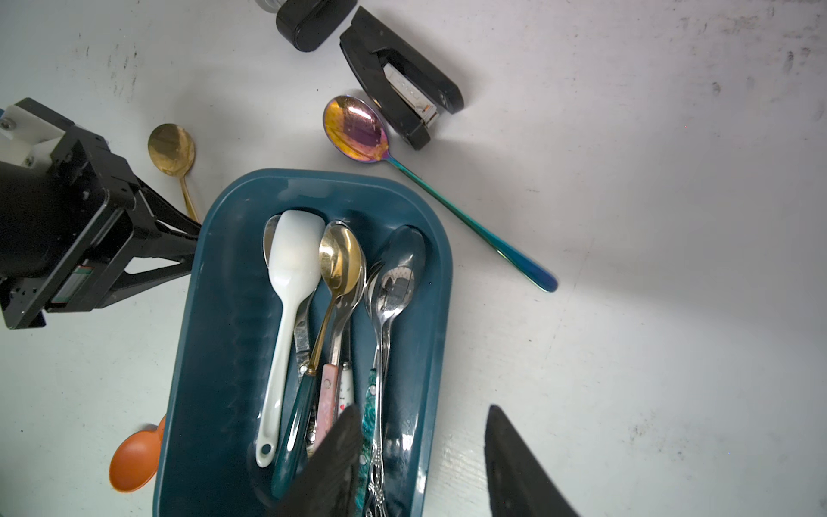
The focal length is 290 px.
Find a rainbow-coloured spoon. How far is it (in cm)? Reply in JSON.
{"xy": [354, 128], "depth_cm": 21.9}
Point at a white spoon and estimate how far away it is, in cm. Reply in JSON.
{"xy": [294, 270], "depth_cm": 21.5}
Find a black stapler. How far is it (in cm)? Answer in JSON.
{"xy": [406, 85], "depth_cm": 20.7}
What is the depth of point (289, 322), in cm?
22.2
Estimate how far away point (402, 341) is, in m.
0.215
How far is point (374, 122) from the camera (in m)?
0.221
